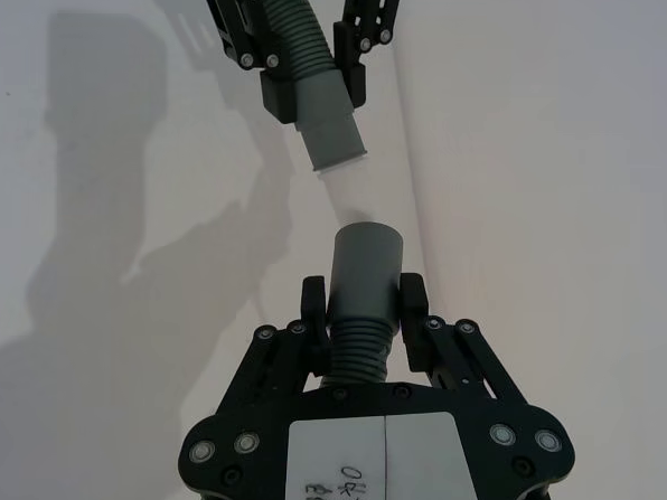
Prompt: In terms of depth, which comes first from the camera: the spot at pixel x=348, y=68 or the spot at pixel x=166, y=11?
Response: the spot at pixel x=348, y=68

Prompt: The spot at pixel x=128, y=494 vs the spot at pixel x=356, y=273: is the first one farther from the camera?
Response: yes

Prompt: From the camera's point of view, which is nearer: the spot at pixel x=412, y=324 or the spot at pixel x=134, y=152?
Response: the spot at pixel x=412, y=324

